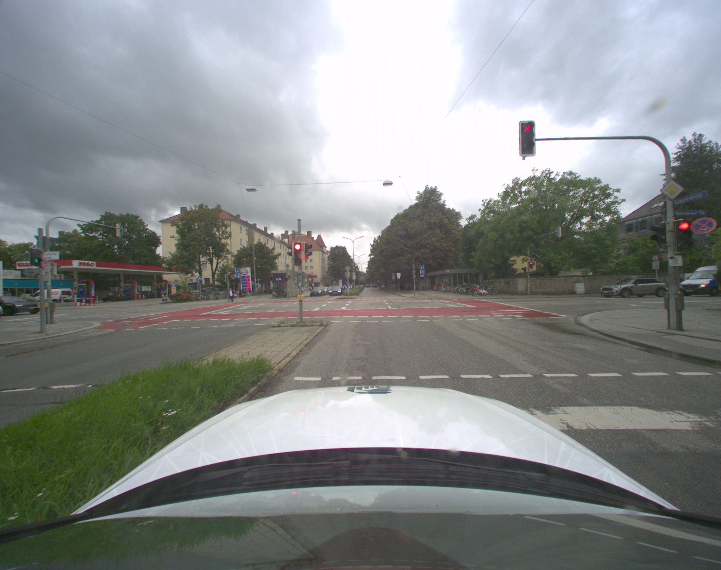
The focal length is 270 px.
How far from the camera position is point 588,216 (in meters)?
27.1

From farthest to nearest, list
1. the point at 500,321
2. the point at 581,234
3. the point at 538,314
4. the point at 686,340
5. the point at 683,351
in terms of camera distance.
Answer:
1. the point at 581,234
2. the point at 538,314
3. the point at 500,321
4. the point at 686,340
5. the point at 683,351

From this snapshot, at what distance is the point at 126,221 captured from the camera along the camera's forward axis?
58.2 meters

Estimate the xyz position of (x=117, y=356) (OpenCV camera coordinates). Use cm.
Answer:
(-598, 175, 651)

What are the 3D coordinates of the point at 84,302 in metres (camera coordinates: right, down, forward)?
(-37.73, 2.56, 36.23)

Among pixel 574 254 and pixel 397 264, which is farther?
pixel 397 264

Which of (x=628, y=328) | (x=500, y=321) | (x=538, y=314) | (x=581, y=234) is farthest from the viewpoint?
(x=581, y=234)

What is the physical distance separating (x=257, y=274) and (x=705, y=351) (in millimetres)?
54350

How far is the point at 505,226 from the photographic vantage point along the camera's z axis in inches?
1009

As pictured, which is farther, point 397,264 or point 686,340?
point 397,264

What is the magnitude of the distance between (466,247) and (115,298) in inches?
2130

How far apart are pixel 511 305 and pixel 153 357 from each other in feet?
57.5

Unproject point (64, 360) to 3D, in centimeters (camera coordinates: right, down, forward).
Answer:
(-717, 180, 642)

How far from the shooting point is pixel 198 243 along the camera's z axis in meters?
37.8

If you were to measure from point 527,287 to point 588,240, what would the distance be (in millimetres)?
7961

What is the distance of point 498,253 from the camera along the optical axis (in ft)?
95.7

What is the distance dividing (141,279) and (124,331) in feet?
213

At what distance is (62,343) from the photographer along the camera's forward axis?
869 centimetres

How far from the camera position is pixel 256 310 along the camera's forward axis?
60.4 ft

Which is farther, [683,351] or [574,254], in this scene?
[574,254]

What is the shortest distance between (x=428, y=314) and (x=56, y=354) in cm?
1268

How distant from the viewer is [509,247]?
90.7ft

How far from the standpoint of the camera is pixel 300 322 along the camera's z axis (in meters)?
10.1
